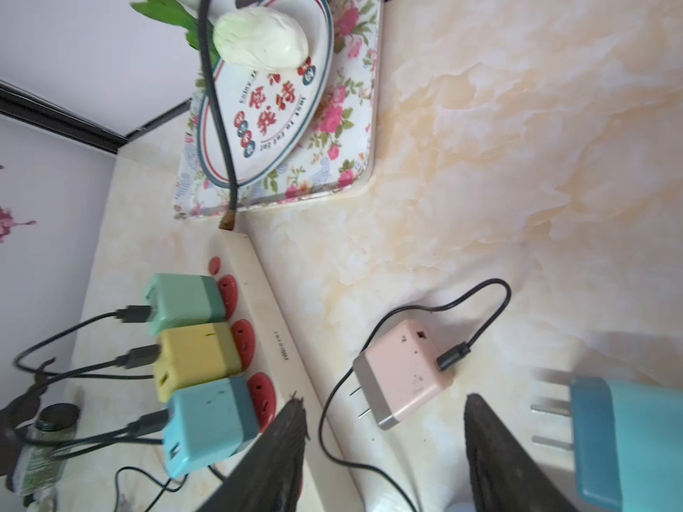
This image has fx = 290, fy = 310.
To centre the teal adapter @ <653, 447> in a zoomed-in view, which direction should the view window pan, right or left? right
If a depth map placed the loose pink adapter @ <402, 371> at the distance where the teal adapter @ <653, 447> really is, would the mapped distance for the loose pink adapter @ <402, 371> be too low or too high? too low
To guide a person at the camera from the teal adapter @ <653, 447> to the loose pink adapter @ <402, 371>, do I say go right or left? left
